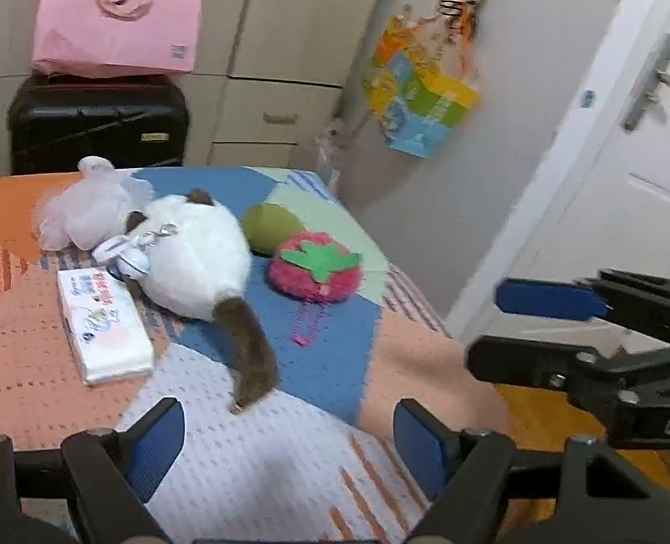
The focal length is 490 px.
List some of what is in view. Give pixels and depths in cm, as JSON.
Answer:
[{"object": "pale fluffy toy", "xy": [83, 211], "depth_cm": 29.0}, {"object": "pink strawberry plush", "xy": [315, 273], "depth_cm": 33.8}, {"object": "pink tote bag", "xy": [122, 8], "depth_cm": 74.3}, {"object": "patchwork cloth", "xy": [214, 466], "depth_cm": 23.7}, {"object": "green plush", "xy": [272, 227], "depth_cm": 36.4}, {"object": "black suitcase", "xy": [99, 123], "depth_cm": 77.7}]

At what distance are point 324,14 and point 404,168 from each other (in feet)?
1.424

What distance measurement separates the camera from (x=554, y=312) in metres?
0.229

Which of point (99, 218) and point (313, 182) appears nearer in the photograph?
point (99, 218)

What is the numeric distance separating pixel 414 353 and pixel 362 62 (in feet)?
3.431

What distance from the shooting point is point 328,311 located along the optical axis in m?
0.360

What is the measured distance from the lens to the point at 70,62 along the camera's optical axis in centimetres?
73.2

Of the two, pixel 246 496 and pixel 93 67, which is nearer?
pixel 246 496

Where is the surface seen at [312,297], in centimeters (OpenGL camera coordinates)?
(-1.6, -1.8, -34.9)

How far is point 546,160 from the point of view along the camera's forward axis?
78.9 centimetres

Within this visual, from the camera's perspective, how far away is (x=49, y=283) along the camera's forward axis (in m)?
0.285

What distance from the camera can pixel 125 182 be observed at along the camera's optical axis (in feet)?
1.076

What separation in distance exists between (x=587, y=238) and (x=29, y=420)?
1078mm

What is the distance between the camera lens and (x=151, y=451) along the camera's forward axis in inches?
4.38

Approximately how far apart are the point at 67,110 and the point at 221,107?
0.454 meters

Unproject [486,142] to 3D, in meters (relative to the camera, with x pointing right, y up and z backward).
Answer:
(0.295, 0.249, -0.891)

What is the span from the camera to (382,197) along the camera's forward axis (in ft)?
3.884

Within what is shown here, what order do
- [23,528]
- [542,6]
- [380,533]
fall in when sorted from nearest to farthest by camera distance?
[23,528] < [380,533] < [542,6]
